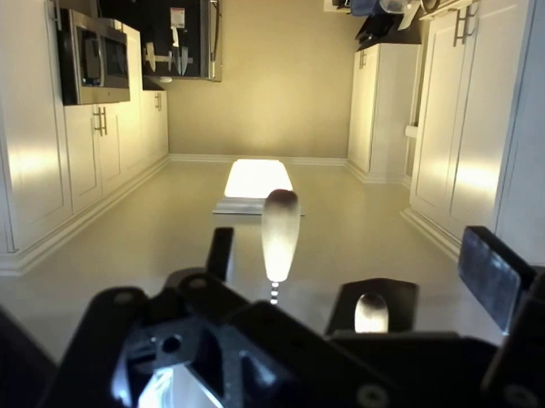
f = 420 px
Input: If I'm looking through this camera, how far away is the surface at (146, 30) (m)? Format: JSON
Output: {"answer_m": 3.04}
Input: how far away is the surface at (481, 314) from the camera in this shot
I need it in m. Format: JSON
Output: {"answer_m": 1.39}
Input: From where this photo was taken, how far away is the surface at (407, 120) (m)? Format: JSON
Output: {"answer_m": 3.33}
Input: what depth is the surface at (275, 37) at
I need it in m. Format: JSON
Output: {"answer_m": 3.71}
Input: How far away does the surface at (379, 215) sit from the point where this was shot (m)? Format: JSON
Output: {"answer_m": 2.47}
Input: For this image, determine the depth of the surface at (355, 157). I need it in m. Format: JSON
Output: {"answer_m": 3.77}
